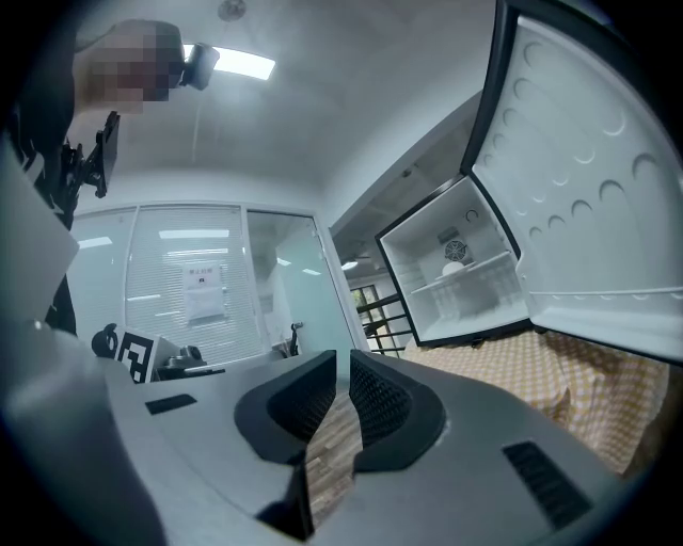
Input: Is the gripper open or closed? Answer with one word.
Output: Open
Input: Pixel (x=313, y=312) is it farther from camera than the paper notice at (x=201, y=295)? (yes/no)
Output: yes
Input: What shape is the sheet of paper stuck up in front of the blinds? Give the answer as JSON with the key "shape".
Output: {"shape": "rectangle"}
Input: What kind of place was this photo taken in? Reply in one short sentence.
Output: It was taken in an indoor room with glass partitions and ceiling lights.
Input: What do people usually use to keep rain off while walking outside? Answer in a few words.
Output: An umbrella or raincoat
